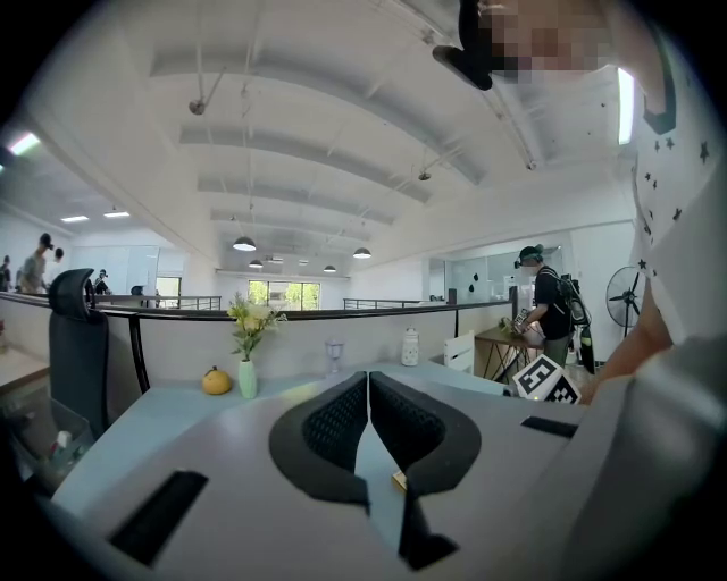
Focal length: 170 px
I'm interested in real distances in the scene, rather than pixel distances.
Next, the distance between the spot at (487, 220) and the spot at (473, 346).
322.3 cm
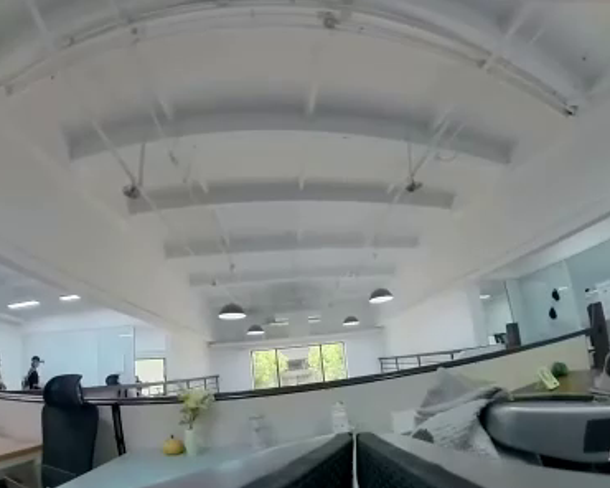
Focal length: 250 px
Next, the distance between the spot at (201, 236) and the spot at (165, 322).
191.0 cm
